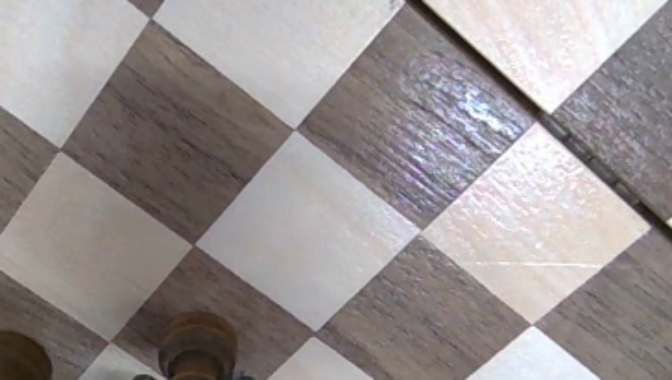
(1) How far off is pixel (x=543, y=222) from whoever took this picture (centimeters)? Tell me briefly.
Solution: Maybe 15.2 cm.
(2) At what distance from the camera does pixel (x=335, y=159) appear (centimeters)? Tell me briefly.
Solution: About 14.6 cm.
(3) How far is pixel (x=80, y=166) from where the picture was taken (centimeters)? Tell me briefly.
Solution: Approximately 14.5 cm.
(4) What's the distance to pixel (x=667, y=89) from the camera position (centimeters)? Tell me briefly.
Solution: 14.3 cm or so.
